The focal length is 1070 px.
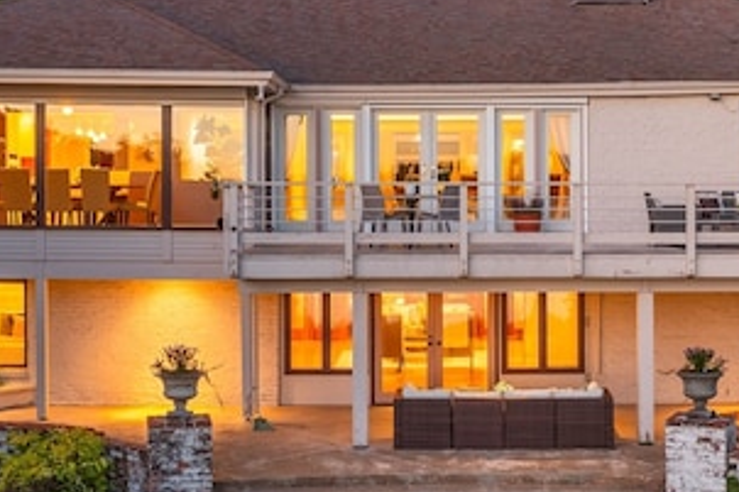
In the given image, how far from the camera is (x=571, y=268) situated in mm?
13642

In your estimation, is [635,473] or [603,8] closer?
[635,473]

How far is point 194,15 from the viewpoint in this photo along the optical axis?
18865 mm

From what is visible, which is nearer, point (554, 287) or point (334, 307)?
point (554, 287)

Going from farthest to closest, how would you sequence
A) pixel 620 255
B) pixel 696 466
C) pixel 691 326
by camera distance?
1. pixel 691 326
2. pixel 620 255
3. pixel 696 466

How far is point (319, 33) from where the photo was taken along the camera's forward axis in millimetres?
18225

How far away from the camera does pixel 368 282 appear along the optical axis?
45.8ft

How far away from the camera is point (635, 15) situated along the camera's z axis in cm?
1835

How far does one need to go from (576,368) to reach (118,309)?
7.03m

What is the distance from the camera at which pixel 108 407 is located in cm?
1630

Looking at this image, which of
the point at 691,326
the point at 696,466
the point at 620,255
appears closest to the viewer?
the point at 696,466

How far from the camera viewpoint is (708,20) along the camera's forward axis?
17896 mm

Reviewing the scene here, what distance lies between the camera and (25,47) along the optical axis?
50.0ft

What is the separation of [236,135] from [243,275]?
2.36 m

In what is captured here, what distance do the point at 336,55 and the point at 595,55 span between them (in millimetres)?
4189

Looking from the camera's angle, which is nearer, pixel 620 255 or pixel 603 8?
pixel 620 255

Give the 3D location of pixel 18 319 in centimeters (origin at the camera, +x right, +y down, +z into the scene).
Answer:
(-517, 108, 1623)

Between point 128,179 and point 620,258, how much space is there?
273 inches

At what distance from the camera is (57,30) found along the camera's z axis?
622 inches

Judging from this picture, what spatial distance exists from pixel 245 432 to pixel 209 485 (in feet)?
9.11

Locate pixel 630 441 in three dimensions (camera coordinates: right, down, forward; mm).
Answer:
(3440, 2580, 13890)

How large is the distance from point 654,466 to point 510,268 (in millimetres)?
3056

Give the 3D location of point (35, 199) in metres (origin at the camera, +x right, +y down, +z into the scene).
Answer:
(-4.63, -0.65, 15.23)
